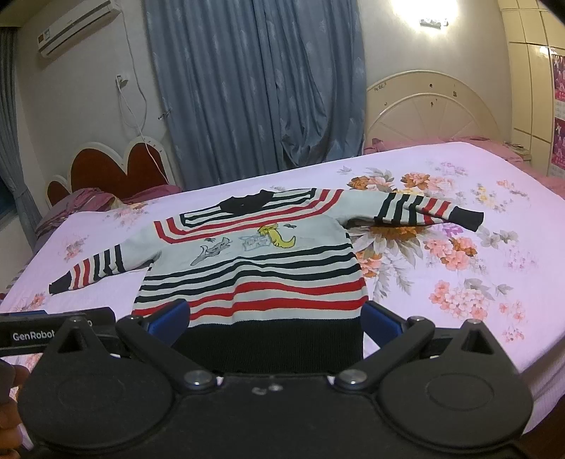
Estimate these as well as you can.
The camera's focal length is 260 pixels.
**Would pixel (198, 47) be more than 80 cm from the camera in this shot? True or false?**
True

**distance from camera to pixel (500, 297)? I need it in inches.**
11.9 in

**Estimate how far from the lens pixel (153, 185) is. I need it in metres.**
1.923 m

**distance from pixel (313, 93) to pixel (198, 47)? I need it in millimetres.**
877 mm

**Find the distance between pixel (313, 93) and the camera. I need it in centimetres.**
156.0 cm

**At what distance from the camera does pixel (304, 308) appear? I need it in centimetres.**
38.2 cm

